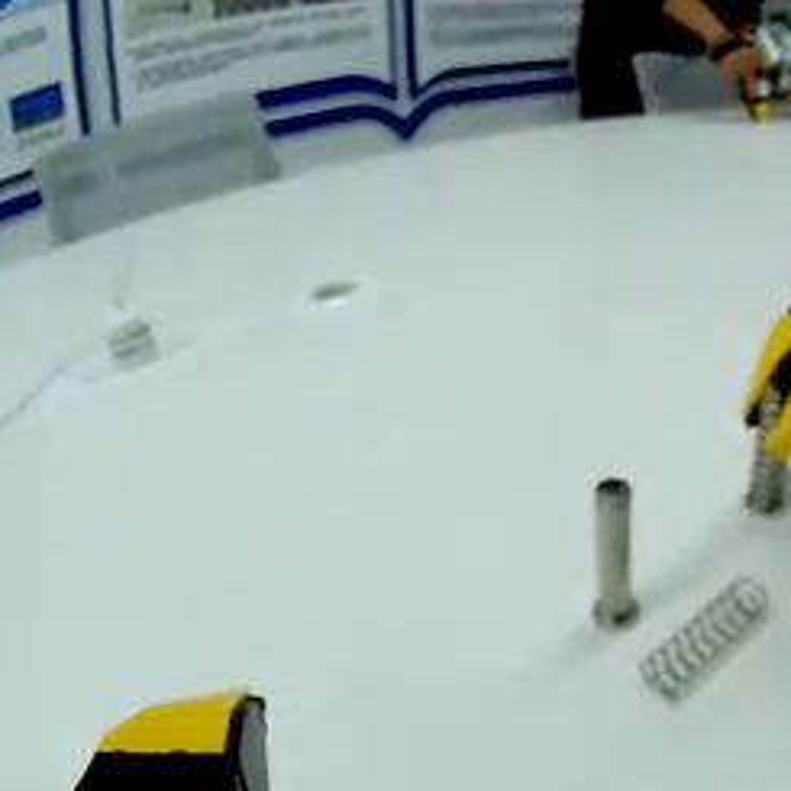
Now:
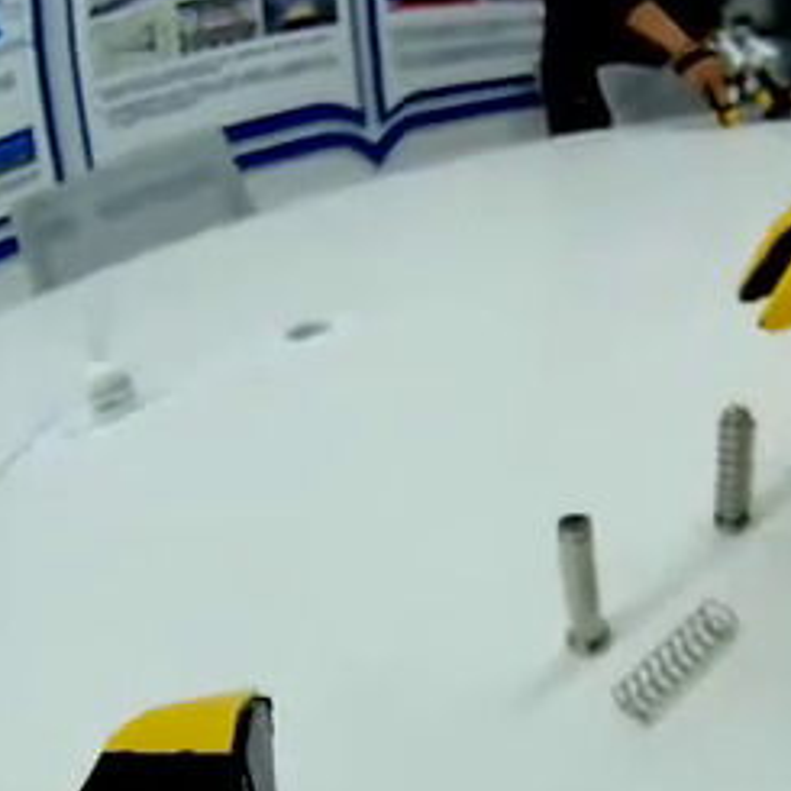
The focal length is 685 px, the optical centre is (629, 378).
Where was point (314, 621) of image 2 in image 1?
[331, 581]
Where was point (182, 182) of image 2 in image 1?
[209, 145]
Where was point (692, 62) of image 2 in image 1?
[728, 52]
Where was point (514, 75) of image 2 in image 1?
[549, 59]
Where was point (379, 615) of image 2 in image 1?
[399, 578]
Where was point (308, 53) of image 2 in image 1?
[343, 24]
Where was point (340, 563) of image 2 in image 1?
[360, 524]
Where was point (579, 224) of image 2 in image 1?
[611, 206]
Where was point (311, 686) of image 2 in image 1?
[325, 646]
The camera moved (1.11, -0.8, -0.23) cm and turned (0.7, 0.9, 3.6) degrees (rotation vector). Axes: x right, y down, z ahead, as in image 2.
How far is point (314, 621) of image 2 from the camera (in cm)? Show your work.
Match in image 1: (331, 581)
Lens distortion: too large to triangulate
Depth ≈ 24.9 cm
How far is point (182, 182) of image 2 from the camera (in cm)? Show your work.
Match in image 1: (209, 145)
Lens distortion: too large to triangulate
Depth ≈ 93.0 cm
